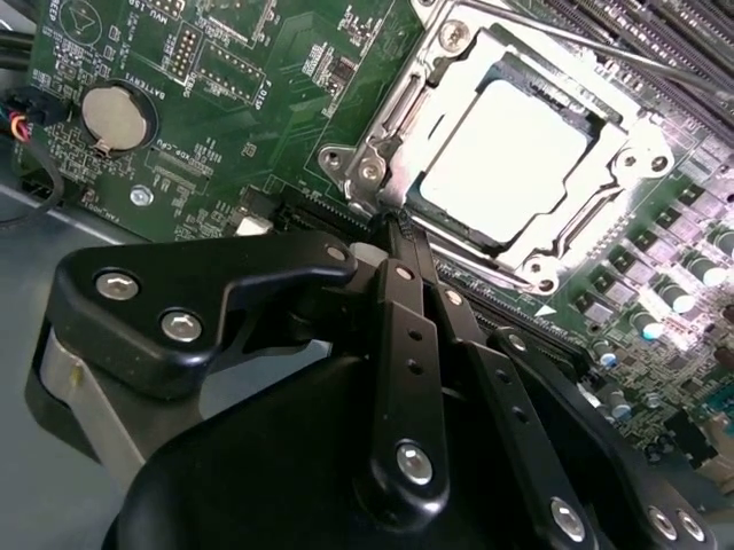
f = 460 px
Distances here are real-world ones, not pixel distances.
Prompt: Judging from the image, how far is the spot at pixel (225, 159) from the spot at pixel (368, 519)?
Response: Looks like 12.8 cm.

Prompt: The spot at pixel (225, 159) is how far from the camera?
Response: About 15.6 cm from the camera.

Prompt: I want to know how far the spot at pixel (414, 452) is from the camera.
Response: Roughly 6.7 cm from the viewpoint.

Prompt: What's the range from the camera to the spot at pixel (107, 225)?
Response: It's about 16.7 cm away.

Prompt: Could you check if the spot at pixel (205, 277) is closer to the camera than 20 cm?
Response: Yes

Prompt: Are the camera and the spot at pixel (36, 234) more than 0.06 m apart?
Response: Yes

